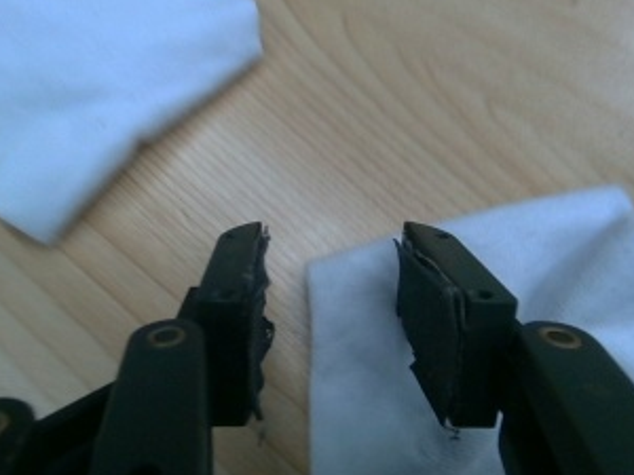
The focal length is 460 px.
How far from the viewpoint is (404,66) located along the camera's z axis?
144mm

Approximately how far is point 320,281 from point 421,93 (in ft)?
0.217

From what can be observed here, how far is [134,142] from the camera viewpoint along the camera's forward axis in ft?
0.415

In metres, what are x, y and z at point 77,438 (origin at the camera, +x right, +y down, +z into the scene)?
(-0.033, 0.027, 0.060)

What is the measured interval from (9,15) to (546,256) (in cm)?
17.1

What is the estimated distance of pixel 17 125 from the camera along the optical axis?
12.5cm

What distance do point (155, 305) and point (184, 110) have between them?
0.057 meters

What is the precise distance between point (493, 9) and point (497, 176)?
0.060 metres

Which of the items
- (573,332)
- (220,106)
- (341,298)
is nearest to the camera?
(573,332)

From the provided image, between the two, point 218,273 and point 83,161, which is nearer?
point 218,273

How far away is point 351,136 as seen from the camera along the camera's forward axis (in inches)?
5.34

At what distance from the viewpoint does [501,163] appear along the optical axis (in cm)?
13.3

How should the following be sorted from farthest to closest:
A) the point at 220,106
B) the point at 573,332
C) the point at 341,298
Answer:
the point at 220,106, the point at 341,298, the point at 573,332

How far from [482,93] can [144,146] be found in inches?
4.04

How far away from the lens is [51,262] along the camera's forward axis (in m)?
0.123

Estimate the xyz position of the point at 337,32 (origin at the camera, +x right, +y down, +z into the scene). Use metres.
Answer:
(0.006, -0.066, 0.148)

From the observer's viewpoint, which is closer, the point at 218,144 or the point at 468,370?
the point at 468,370

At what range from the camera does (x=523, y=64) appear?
0.144m

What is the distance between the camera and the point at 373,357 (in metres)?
0.107

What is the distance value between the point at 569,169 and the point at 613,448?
0.100 m

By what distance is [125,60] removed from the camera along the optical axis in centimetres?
13.1

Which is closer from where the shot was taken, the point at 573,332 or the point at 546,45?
the point at 573,332

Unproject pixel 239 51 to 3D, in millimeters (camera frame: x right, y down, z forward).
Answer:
(-23, -55, 135)
